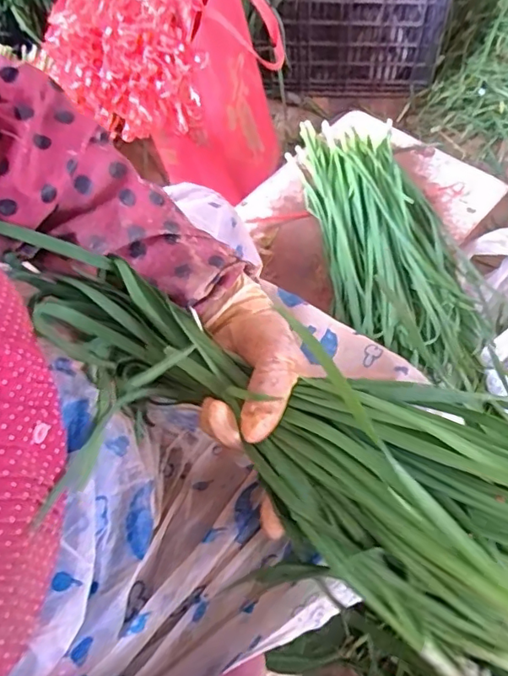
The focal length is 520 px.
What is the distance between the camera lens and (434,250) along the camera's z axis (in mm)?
712

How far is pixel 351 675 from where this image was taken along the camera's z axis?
0.284m

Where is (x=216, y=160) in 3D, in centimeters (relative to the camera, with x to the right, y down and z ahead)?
(-5.7, -30.0, 94.0)

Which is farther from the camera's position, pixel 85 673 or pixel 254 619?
pixel 254 619

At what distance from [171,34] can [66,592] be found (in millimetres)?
692

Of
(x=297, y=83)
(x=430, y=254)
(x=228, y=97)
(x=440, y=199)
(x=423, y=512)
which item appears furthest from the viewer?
(x=297, y=83)

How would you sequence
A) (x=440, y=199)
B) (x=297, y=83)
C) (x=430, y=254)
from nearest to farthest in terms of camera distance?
(x=430, y=254) < (x=440, y=199) < (x=297, y=83)

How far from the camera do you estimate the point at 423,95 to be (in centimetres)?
126.5

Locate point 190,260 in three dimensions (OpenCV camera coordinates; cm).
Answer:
(-4.1, -5.2, 37.6)

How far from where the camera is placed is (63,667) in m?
0.281

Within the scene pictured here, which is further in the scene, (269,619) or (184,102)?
(184,102)

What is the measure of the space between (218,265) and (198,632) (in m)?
0.250

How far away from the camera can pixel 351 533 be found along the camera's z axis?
1.008ft

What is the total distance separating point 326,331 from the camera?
1.855ft

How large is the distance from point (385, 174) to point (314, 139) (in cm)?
12.7

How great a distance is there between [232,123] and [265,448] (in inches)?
29.89

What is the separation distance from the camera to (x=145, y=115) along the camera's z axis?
2.593 ft

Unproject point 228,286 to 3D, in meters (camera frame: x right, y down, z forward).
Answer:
(-0.016, -0.035, 0.375)

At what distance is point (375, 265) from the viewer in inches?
27.71

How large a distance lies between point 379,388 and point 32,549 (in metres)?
0.212

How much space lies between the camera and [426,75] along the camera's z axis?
125.3 centimetres

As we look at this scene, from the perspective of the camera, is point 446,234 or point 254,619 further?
point 446,234

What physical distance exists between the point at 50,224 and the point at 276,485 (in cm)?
22.2
